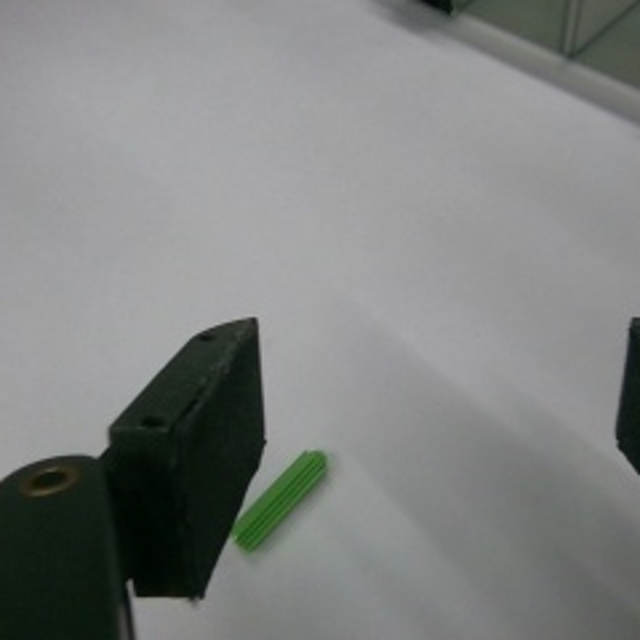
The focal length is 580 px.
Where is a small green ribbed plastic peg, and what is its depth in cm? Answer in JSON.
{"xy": [281, 497], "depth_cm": 12.3}
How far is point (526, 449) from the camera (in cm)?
12.6
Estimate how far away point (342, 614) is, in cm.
11.3
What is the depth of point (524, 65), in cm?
19.2
